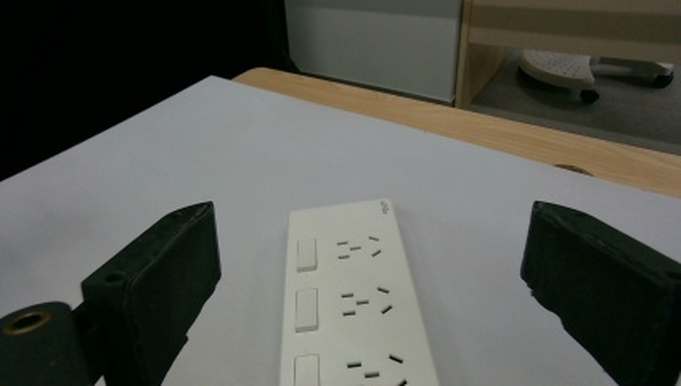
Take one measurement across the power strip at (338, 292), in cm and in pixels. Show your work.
True span: about 8.4 cm
Endpoints: (285, 292), (415, 292)
Span in pixels = 415 - 285 = 130 px
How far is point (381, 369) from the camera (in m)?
0.188
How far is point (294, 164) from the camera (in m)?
0.378
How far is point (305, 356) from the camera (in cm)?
19.7
